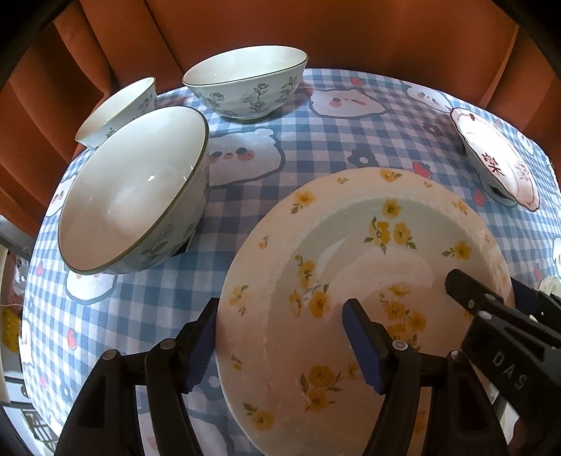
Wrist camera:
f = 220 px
Quick check: how far is the spot at (377, 97) from the blue checked tablecloth at (333, 147) in inches?
Answer: 5.8 in
Range to the blue checked tablecloth at (333, 147) in inches?
Answer: 7.3 in
Report the depth value at the spot at (143, 187). Report lengths in inches.
Answer: 5.6 in
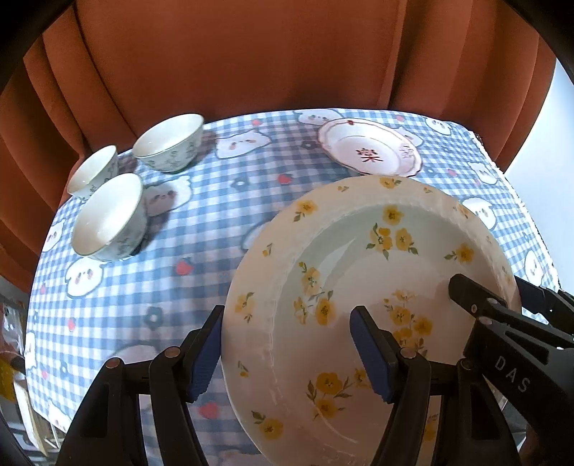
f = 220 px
Quick check: how far is the checked tablecloth at (215, 201) from the spot at (436, 288) in inches?
Answer: 10.9 in
Range to the checked tablecloth at (215, 201) in inches?
Answer: 11.3 in
Report the depth value at the large yellow-flowered plate at (362, 287). Report lengths in inches.
Answer: 5.2 in
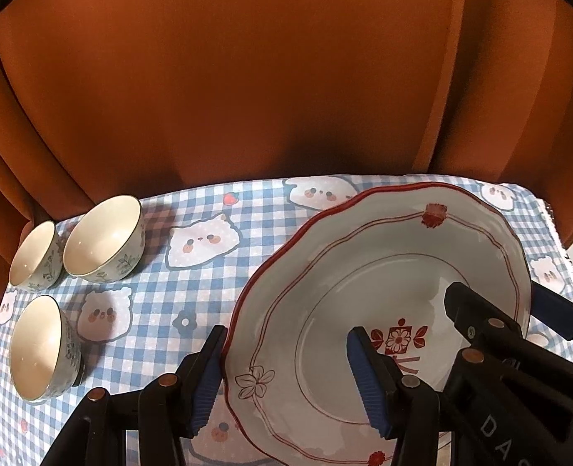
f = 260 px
Quick check: how far is the orange curtain at (243, 77) from the checked tablecloth at (168, 306) in inches?
Answer: 11.0 in
Range to the checked tablecloth at (168, 306) in inches?
Answer: 10.3 in
Report the depth value at the orange curtain at (243, 77). Report lengths in inches.
Answer: 10.3 in
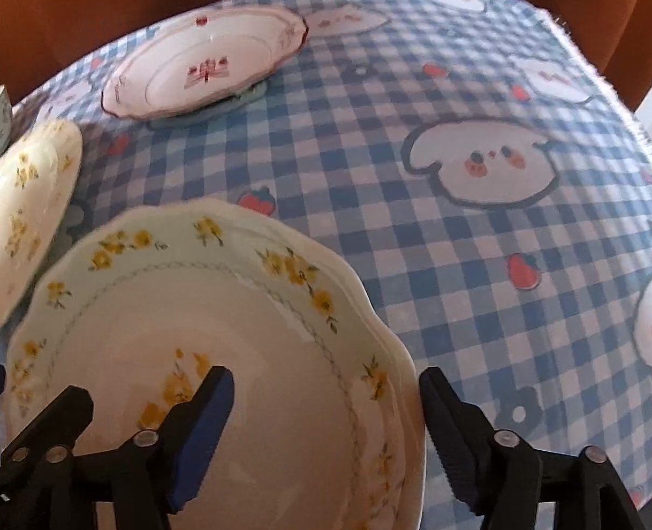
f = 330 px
Quick check: how far is the spot at (423, 233) from the tablecloth at (515, 253) in inches?
Answer: 2.2 in
Range to the spot at (442, 289) in inches?
Answer: 6.2 in
Report the depth value at the tablecloth at (515, 253). Report lengths in inches.
Answer: 6.5 in
